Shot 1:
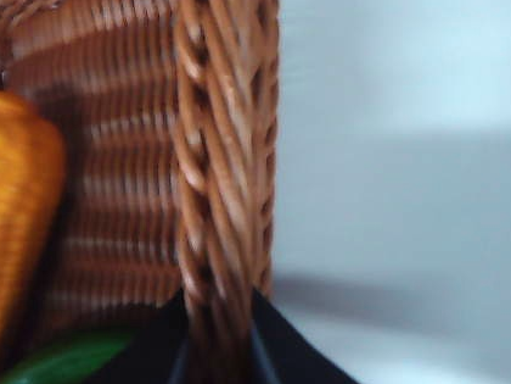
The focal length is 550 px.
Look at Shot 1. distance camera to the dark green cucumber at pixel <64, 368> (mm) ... 162
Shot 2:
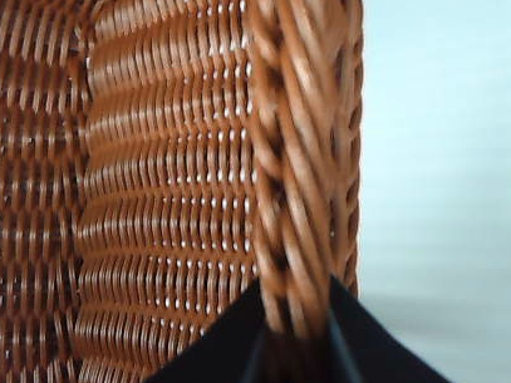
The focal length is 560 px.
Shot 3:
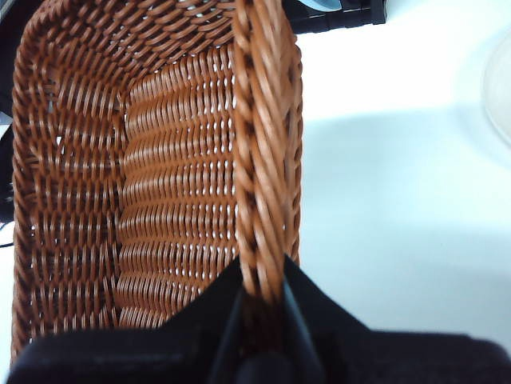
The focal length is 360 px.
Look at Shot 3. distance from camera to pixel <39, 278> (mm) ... 219
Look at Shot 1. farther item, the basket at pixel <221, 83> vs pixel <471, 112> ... pixel <471, 112>
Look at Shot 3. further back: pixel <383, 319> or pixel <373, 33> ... pixel <373, 33>
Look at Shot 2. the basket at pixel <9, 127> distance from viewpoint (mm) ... 252
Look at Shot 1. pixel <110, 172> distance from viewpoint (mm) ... 203
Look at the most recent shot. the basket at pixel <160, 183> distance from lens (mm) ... 229
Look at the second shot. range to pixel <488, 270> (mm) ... 262
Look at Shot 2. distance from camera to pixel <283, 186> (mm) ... 108
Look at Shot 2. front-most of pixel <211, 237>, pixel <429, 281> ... pixel <211, 237>
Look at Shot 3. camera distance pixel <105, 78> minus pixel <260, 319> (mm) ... 142
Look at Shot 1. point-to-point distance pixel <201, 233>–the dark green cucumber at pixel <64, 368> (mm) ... 84
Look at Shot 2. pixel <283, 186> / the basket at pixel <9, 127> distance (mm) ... 183
